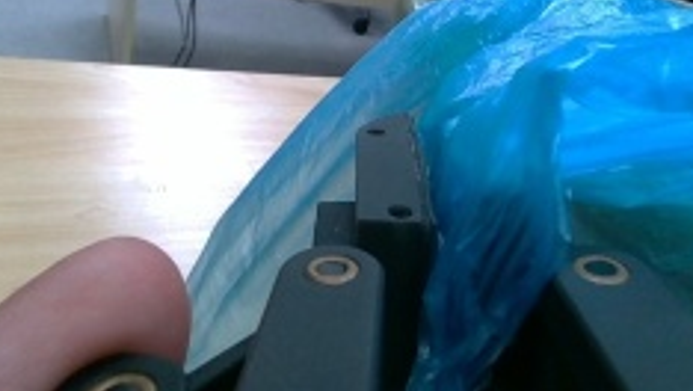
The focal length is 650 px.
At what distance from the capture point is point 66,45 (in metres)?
1.896

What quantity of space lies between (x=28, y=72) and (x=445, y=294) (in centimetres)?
47.3

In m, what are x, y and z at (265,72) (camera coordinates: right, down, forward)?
(-0.266, -0.405, 2.094)

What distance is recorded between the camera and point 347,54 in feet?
7.797

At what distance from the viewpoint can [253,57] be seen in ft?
7.067

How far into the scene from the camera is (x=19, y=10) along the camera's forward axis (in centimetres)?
199.9

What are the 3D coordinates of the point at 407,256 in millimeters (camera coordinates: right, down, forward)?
(8, 7, 81)

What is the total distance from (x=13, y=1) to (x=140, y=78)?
73.29 inches

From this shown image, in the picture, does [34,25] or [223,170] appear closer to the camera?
[223,170]

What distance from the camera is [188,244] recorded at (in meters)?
0.368

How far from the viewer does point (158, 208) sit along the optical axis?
387 mm

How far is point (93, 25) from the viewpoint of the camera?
2050 millimetres

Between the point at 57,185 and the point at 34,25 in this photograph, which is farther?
the point at 34,25

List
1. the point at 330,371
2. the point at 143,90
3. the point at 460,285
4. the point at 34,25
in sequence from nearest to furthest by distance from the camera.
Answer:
the point at 330,371
the point at 460,285
the point at 143,90
the point at 34,25

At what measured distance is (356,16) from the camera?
2733mm

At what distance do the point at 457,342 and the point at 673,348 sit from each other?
0.030 meters

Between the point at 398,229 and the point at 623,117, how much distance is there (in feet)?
0.121

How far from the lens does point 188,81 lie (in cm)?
52.2

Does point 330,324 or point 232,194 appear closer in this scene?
point 330,324

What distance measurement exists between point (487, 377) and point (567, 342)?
19 millimetres

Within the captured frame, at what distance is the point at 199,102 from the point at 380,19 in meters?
2.395

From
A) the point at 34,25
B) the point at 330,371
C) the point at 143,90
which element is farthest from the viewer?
the point at 34,25

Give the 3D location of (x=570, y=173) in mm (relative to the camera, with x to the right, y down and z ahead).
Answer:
(30, -3, 85)
